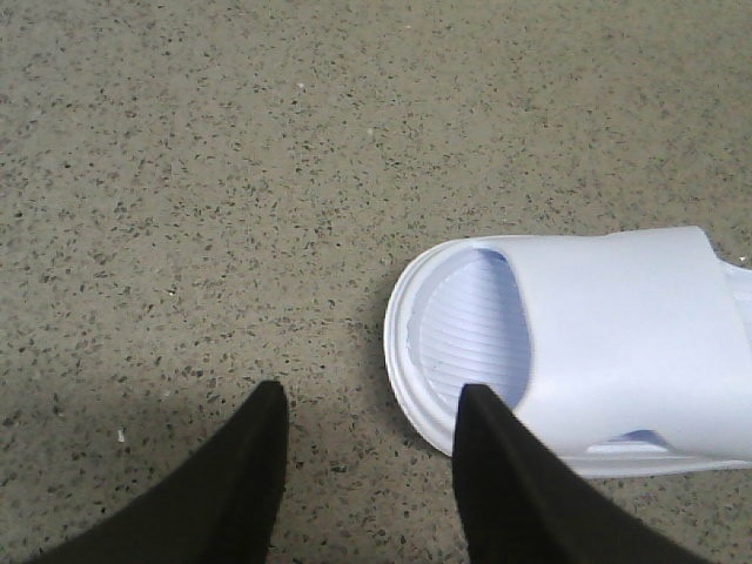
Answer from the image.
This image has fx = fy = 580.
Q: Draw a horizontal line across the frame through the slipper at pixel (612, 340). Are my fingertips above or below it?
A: below
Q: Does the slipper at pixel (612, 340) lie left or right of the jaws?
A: right
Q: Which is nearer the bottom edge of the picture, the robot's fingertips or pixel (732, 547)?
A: pixel (732, 547)
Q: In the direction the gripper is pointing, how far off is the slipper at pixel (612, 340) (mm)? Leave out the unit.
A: 82
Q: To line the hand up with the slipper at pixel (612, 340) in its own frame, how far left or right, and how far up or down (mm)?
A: 84 to the right, 26 down
